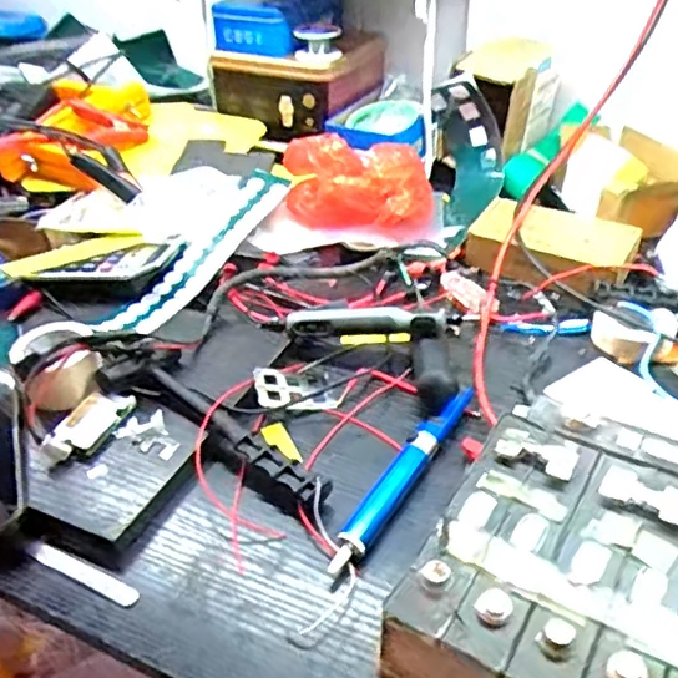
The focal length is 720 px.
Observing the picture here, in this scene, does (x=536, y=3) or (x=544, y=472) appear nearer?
(x=544, y=472)

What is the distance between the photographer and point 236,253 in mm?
723

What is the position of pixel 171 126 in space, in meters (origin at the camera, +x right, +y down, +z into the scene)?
(-0.213, -0.270, 0.911)

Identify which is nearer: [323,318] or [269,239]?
[323,318]

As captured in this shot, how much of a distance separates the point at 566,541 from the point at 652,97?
2.178ft

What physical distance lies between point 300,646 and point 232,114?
0.728 m

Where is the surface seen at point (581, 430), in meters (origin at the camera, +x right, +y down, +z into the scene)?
(0.135, 0.051, 0.399)

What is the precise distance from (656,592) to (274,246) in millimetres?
562

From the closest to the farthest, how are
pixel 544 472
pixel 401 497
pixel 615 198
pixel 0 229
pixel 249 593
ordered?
pixel 544 472, pixel 249 593, pixel 401 497, pixel 615 198, pixel 0 229

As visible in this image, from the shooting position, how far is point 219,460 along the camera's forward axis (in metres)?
0.527

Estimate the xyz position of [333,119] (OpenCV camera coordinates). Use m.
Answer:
(-0.007, -0.269, 0.876)

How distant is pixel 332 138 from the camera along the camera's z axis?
74.6cm

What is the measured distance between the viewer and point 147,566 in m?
0.458

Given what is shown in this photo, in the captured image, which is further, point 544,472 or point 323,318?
point 323,318

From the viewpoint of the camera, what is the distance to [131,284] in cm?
67.6

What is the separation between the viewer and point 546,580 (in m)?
0.325

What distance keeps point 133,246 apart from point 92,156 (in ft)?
0.459

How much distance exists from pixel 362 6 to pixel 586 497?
803 mm

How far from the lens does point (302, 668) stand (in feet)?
1.296

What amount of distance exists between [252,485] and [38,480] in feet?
0.494

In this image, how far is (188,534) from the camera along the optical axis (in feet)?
1.556

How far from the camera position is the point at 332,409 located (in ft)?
1.866

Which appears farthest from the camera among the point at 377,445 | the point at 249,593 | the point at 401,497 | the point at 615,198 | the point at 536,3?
the point at 536,3
